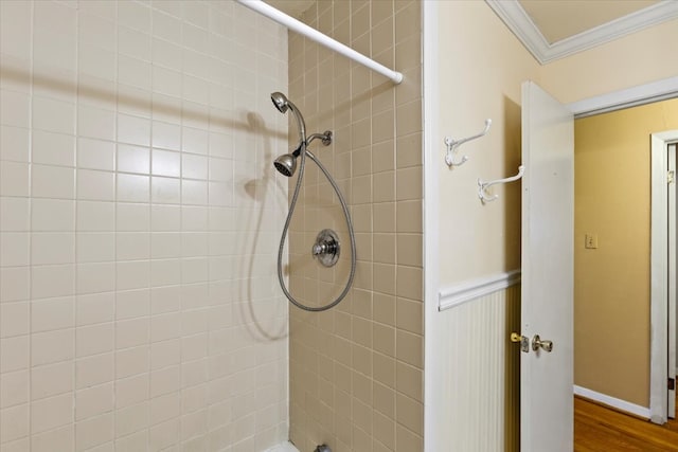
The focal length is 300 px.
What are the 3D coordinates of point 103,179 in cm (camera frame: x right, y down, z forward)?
(-76, -15, 98)

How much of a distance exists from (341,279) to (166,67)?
1011 millimetres

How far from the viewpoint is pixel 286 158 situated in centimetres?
104

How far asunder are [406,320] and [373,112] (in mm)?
683

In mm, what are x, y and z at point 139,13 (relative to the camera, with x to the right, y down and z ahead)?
(-688, -733, 1038)

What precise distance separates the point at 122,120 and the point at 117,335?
717 mm

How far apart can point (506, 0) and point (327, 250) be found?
130cm

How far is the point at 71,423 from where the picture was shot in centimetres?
93

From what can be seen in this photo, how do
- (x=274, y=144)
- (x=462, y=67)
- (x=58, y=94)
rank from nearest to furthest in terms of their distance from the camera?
(x=58, y=94) → (x=462, y=67) → (x=274, y=144)

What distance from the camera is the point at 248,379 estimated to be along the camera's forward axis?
1287mm

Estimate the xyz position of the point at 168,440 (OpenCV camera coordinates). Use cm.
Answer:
(-61, 78, 109)

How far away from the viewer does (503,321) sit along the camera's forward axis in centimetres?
133

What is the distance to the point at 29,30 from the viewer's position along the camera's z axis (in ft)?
2.87

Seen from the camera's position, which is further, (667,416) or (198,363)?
(667,416)

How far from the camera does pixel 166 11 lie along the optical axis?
1093 millimetres

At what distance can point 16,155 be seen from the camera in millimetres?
854

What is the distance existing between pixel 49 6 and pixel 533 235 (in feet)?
5.97

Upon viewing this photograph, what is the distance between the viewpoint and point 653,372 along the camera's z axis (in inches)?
83.1

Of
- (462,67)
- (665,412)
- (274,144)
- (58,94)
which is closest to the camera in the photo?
(58,94)

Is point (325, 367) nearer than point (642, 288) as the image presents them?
Yes

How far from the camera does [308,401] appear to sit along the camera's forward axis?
1.30m

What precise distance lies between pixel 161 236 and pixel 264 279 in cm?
45

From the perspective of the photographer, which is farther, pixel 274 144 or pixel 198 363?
pixel 274 144
